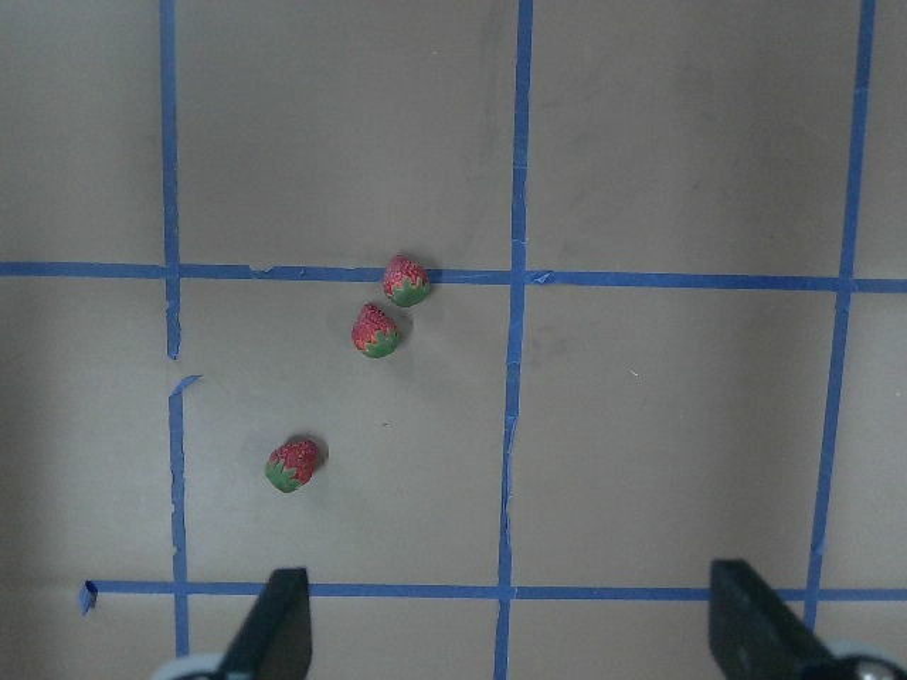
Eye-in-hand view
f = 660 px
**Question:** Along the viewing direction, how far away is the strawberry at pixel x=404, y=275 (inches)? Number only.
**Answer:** 17

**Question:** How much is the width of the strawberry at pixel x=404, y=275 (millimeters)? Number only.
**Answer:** 30

